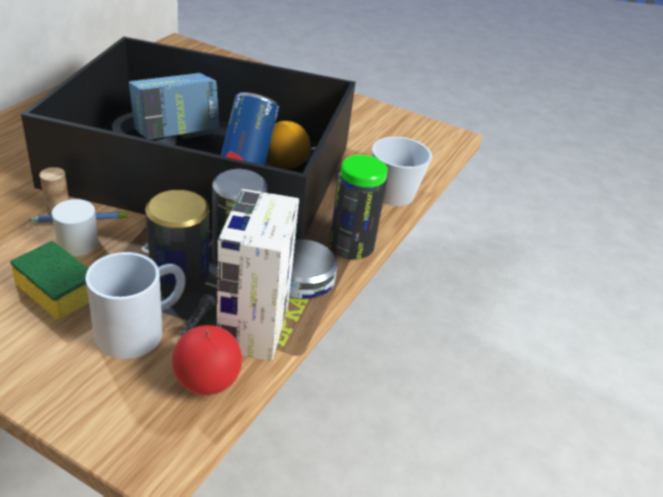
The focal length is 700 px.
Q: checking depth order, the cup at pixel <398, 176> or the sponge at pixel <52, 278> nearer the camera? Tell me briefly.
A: Going with the sponge.
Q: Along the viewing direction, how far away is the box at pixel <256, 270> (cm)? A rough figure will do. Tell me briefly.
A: It's roughly 71 cm from the lens.
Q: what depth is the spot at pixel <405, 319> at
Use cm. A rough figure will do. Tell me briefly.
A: Its depth is about 185 cm.
